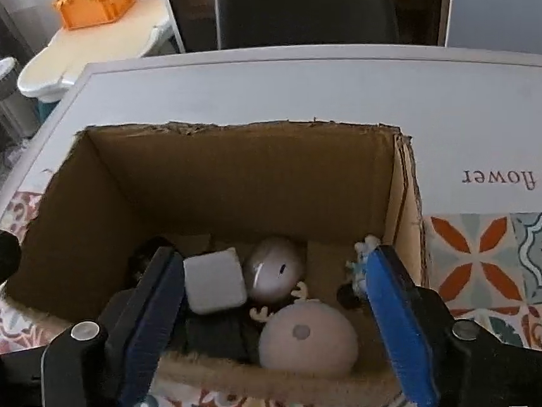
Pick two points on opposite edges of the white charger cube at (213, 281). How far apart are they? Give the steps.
Real size ≈ 4.5 cm
Endpoints: (207, 253), (220, 311)
Apparent size = √((220 - 207)² + (311 - 253)²) = 59 px
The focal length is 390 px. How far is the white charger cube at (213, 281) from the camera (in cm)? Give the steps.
Distance = focal length · real size / apparent size = 390 · 4.5 / 59 = 29.7 cm
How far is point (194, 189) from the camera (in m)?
0.304
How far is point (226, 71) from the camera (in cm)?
57.1
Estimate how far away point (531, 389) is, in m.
0.062
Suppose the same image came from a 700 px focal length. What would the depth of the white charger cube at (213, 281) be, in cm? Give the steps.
Distance = focal length · real size / apparent size = 700 · 4.5 / 59 = 53.4 cm
